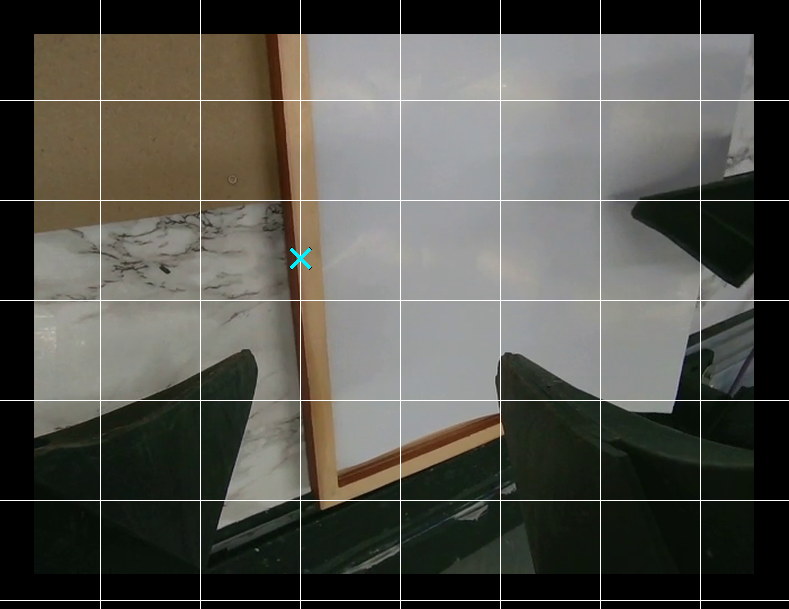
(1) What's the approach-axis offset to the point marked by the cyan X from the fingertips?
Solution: About 9.5 centimeters
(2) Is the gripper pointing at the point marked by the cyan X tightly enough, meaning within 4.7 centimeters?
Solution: No
